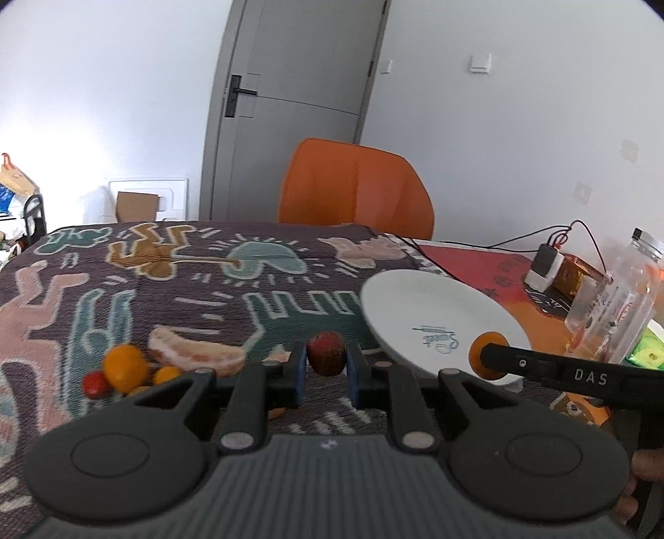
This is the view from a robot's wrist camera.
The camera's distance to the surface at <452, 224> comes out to 43.7 inches.
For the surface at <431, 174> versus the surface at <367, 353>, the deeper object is the surface at <431, 174>.
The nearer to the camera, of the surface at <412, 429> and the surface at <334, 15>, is the surface at <412, 429>.
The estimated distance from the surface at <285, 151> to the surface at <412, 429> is 67.6 inches.
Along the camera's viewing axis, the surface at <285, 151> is 62.8 inches out.
